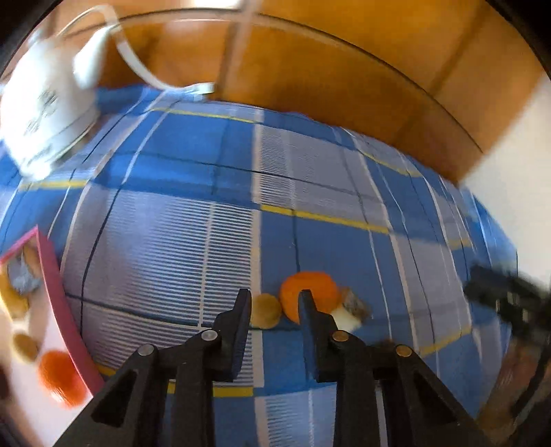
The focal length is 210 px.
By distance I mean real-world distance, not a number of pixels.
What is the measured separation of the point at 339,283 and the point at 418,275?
0.13 metres

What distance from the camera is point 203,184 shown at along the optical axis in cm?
19.0

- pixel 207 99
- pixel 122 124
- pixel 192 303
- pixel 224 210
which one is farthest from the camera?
pixel 207 99

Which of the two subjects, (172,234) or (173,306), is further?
(172,234)

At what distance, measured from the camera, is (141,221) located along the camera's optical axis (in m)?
0.15

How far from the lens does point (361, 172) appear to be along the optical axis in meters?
0.29

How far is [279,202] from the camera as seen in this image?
0.21 metres

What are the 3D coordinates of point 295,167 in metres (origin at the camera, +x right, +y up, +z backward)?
(0.026, 0.088, -0.245)

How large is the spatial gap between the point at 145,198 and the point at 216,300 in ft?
0.36

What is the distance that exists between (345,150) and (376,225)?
0.464 feet

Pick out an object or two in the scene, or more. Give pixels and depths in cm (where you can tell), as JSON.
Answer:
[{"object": "pink-rimmed tray", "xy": [57, 285]}, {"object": "small brown fruit", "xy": [264, 310], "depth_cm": 13.9}, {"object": "orange", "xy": [322, 291], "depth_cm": 14.1}]

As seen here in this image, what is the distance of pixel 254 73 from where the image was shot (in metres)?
0.27

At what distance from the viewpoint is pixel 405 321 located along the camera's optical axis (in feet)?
0.60

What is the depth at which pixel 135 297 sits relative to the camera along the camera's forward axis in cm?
12.3

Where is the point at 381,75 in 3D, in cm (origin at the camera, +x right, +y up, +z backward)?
(19.7, 29.9, -25.8)

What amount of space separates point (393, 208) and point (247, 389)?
28.7cm

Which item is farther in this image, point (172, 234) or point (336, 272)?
point (336, 272)

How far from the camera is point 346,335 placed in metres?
0.07
